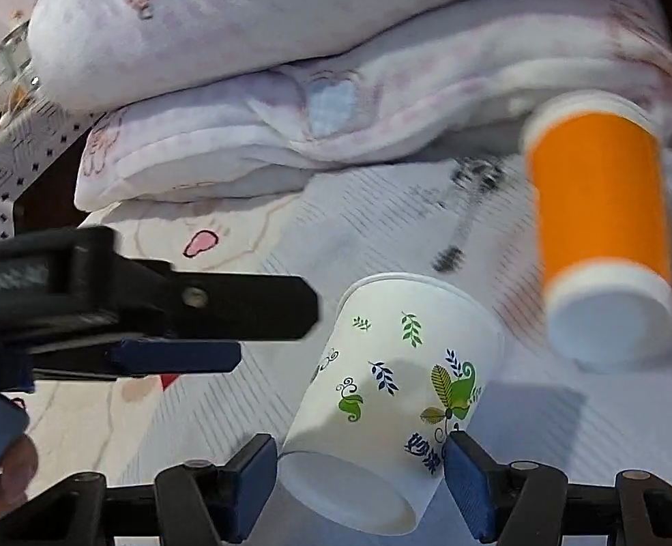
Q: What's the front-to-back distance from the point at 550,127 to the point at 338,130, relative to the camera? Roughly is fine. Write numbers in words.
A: one hundred fifty millimetres
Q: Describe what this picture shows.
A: Black gripper jaws are around a white paper cup with green and blue leaf designs, with an orange and white cylindrical object to the right and folded, patterned bedding behind.
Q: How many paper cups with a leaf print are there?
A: There is one paper cup with a leaf print.
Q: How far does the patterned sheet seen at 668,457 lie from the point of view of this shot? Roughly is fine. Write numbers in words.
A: one hundred sixty-eight millimetres
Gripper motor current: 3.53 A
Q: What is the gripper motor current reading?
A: 3.53 A
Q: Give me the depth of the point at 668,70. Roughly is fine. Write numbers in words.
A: two hundred seventy-nine millimetres
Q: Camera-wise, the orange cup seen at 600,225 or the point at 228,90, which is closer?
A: the orange cup seen at 600,225
